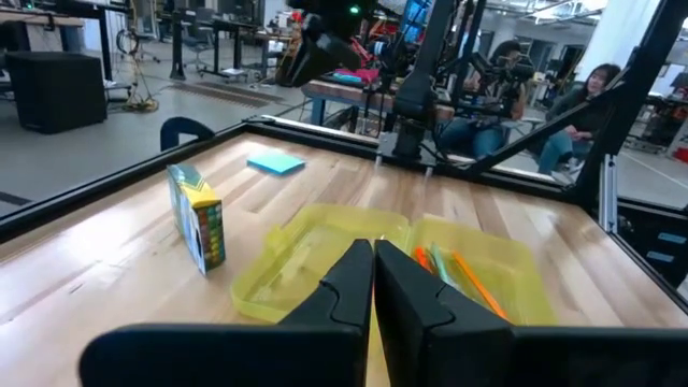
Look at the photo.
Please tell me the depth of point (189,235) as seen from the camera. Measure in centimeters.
35.0 cm or so.
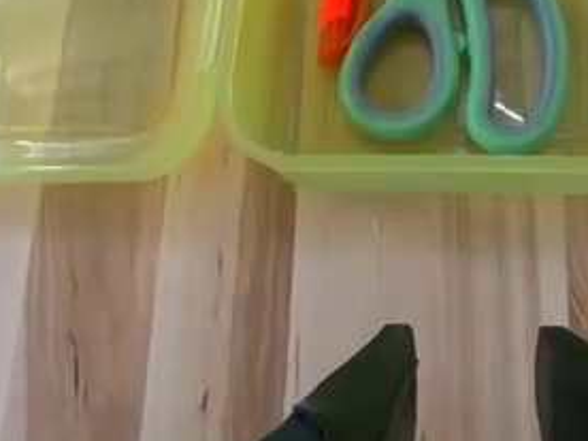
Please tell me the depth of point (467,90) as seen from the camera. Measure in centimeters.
23.3 cm or so.
